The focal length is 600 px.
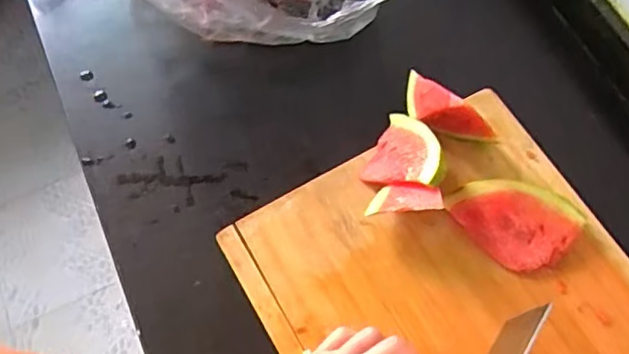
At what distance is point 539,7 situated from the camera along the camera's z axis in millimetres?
754

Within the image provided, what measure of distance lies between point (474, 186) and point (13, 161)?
1.341m

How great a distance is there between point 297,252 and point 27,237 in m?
1.130

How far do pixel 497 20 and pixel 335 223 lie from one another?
15.84 inches

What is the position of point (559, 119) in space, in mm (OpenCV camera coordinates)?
(357, -85, 873)

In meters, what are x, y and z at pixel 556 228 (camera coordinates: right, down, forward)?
(0.207, 0.044, 0.512)

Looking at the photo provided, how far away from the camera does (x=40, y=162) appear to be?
149.1cm

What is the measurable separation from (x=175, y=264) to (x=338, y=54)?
0.268 m

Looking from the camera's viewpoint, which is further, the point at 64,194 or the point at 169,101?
the point at 64,194

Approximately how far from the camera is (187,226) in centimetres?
55.7

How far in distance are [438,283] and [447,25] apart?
1.300ft

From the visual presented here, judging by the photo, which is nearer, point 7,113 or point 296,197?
point 296,197

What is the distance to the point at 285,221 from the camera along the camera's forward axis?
53.9 cm

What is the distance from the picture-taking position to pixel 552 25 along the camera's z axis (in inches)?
30.46

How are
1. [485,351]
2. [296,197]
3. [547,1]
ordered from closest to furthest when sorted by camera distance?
1. [485,351]
2. [296,197]
3. [547,1]

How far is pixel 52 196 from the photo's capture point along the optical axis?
145.9 centimetres

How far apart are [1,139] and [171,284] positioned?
1224mm

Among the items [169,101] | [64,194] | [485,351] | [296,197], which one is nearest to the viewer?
[485,351]

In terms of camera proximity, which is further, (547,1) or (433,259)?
(547,1)

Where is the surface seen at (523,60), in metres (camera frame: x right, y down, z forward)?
(0.286, -0.159, 0.818)

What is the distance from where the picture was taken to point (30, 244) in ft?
4.682

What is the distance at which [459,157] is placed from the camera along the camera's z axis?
1.824 feet

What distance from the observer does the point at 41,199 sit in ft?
4.782
